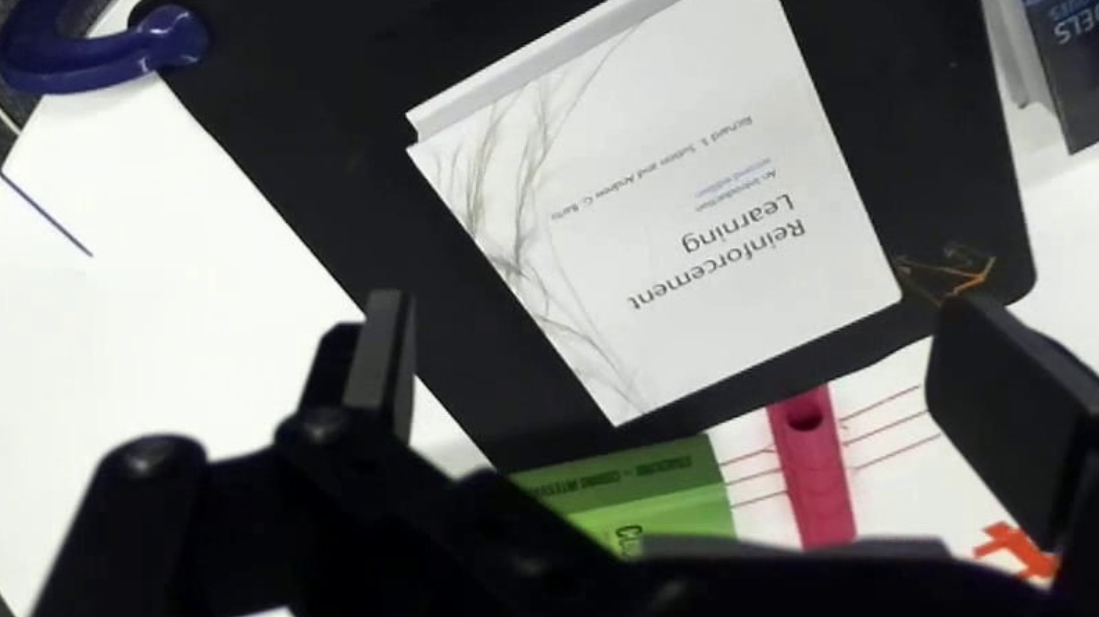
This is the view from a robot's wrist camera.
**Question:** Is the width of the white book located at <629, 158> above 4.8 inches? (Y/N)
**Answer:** Y

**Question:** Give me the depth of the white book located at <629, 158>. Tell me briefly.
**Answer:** Looking through the camera, the white book located at <629, 158> is about 18.7 inches away.

